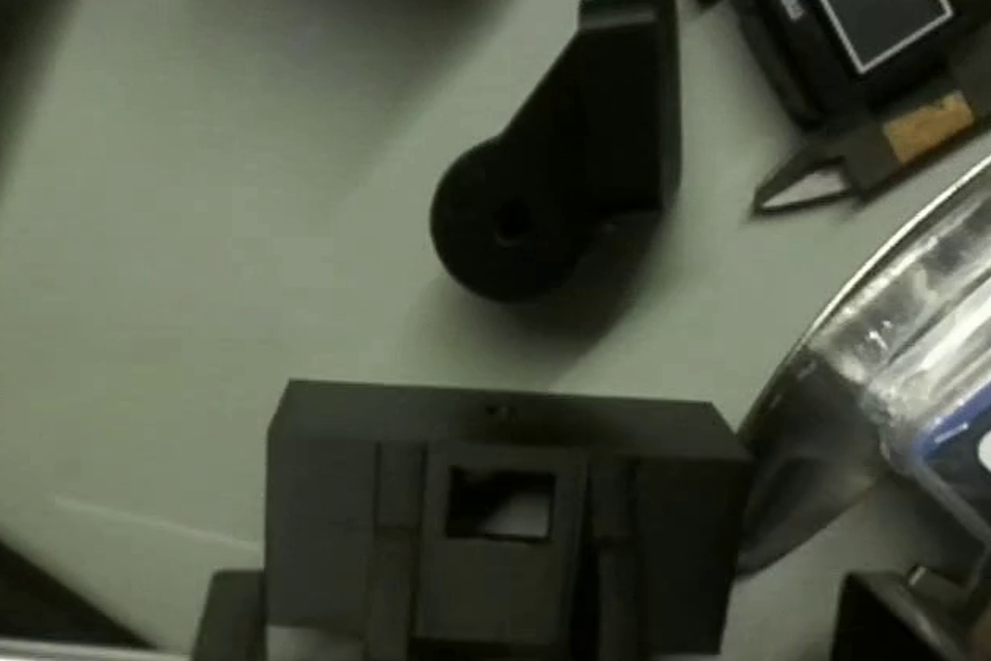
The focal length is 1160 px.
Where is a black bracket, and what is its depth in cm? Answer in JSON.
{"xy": [579, 144], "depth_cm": 16.3}
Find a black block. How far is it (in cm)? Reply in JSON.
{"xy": [500, 595], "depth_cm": 15.9}
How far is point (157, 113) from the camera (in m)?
0.201
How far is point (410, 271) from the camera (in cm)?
20.7
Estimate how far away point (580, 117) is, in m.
0.161
